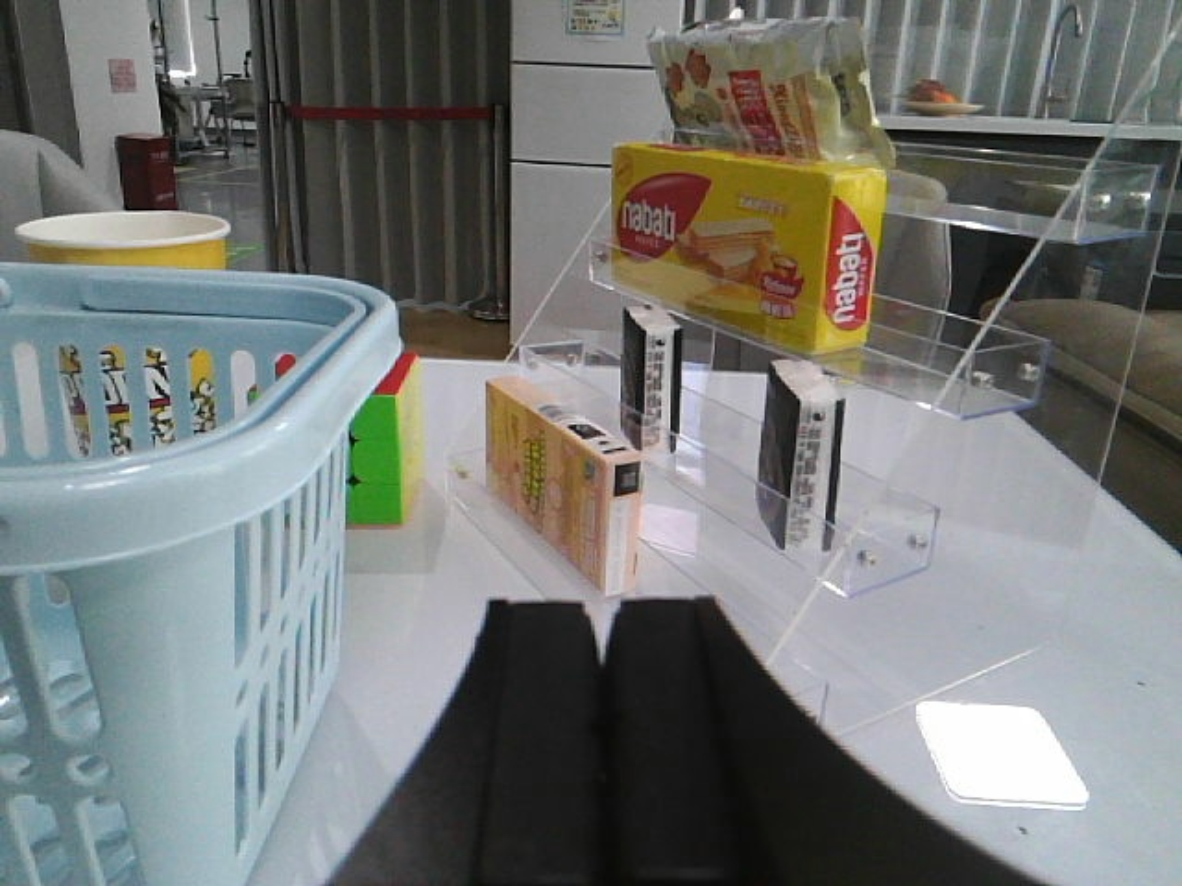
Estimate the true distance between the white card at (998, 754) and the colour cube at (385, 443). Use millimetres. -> Looks like 368 mm.
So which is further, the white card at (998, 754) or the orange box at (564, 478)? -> the orange box
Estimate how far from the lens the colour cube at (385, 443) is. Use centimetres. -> Close to 56.1 cm.
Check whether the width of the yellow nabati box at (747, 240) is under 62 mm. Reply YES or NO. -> NO.
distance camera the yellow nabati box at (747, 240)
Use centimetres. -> About 49.0 cm from the camera.
